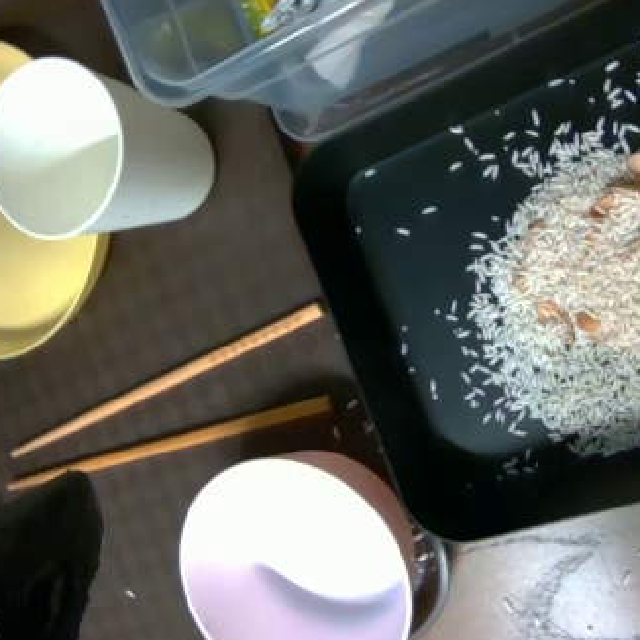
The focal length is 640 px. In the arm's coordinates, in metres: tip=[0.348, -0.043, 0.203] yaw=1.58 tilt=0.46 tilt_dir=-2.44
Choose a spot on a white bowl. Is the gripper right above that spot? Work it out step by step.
White bowl: pixel (297, 534)
Spot straight below the gripper: (546, 338)
Offset right in the image ≈ -0.128 m
Offset up in the image ≈ -0.112 m
Image right, in the arm's axes = (cos(yaw), sin(yaw)) = (cos(1.58), sin(1.58)) = (-0.009, 1.000)
Image up, in the arm's axes = (-sin(yaw), cos(yaw)) = (-1.000, -0.009)
Move = offset right · image right + offset up · image up = -0.128 · (-0.009, 1.000) + (-0.112) · (-1.000, -0.009) = (0.113, -0.127) m
Target = tip + move = (0.348, -0.043) + (0.113, -0.127) = (0.461, -0.170) m
Length of the move = √(0.113² + (-0.127)²) = 0.170 m
Lined up (within 0.02 m)? 0.170 ≥ 0.02, so no
